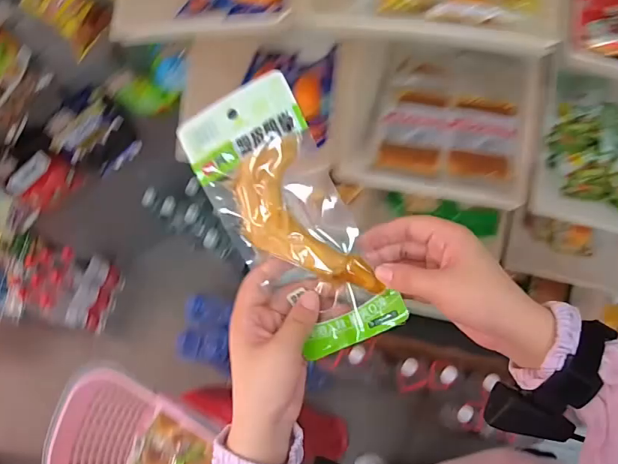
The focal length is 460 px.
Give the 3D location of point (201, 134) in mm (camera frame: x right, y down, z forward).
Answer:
(-79, -72, 329)

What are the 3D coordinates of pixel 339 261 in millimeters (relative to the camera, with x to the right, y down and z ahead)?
(21, 21, 325)

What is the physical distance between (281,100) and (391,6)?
0.18 metres

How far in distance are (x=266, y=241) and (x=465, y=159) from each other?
1.047 ft

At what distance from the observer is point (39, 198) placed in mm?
1089

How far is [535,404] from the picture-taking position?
11.14 inches

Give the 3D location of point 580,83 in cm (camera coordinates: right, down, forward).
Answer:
(35.7, -21.2, 52.3)

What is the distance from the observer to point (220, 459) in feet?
0.97

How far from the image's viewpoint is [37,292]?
1311 mm

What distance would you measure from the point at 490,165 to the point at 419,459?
107.5 cm

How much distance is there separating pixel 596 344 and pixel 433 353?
853mm

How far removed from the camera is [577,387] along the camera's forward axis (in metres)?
0.25

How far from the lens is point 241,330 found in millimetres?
319

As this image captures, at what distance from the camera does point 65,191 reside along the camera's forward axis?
3.706 ft

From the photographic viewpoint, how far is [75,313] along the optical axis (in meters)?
1.46

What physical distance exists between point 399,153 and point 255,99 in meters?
0.29

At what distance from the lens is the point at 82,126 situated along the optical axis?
3.241 feet

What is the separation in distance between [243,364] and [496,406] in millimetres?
184
